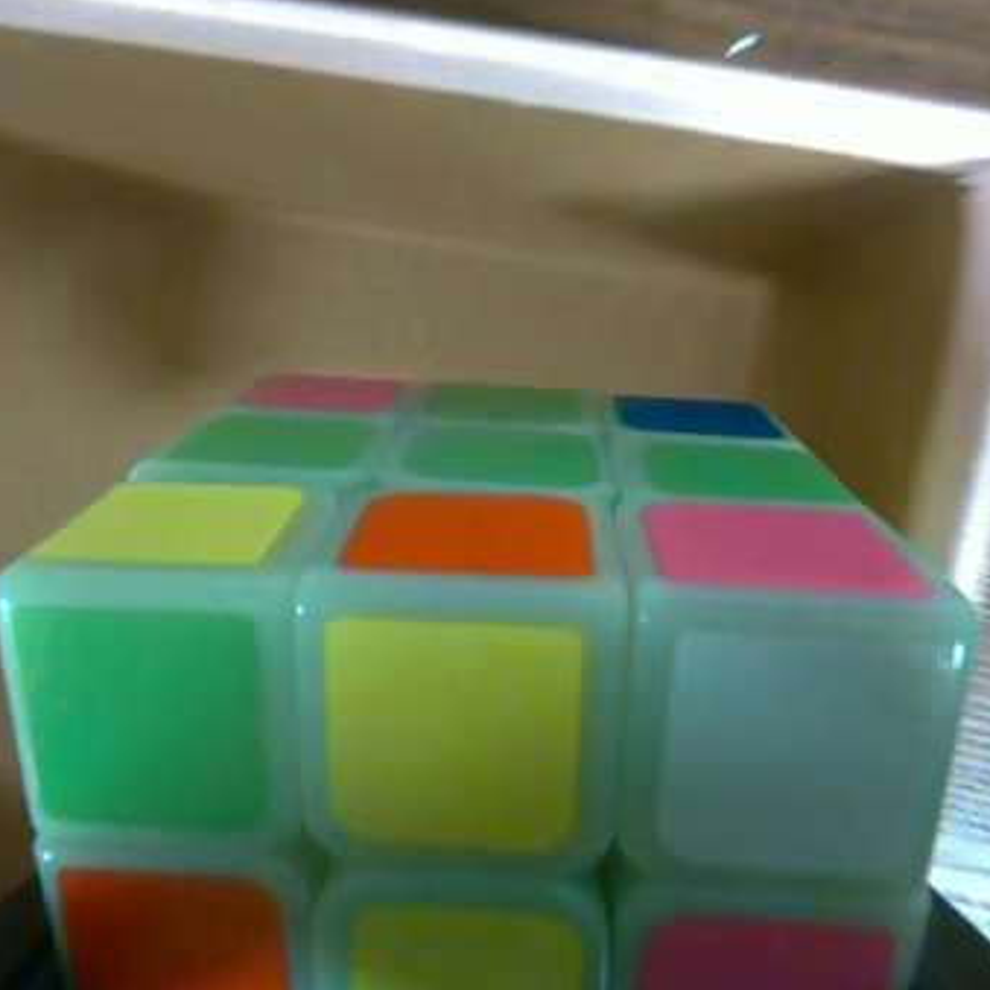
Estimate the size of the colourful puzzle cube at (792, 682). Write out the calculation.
Actual size ≈ 2.3 cm
Opposite edges: (784, 875), (801, 508)
Size in the image = √((801 - 784)² + (875 - 508)²) = 367 px
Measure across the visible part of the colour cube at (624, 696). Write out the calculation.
Actual size ≈ 5.5 cm
Opposite edges: (13, 696), (962, 696)
Size in the image = 962 - 13 = 949 px
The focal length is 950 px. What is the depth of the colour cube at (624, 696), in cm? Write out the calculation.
Distance = focal length × actual size / size in the image = 950 × 5.5 / 949 = 5.5 cm
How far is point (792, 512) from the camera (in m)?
0.065
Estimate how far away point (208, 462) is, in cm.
7.5
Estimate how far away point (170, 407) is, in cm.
19.2
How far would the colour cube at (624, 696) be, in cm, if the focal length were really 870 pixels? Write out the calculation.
Distance = focal length × actual size / size in the image = 870 × 5.5 / 949 = 5.0 cm
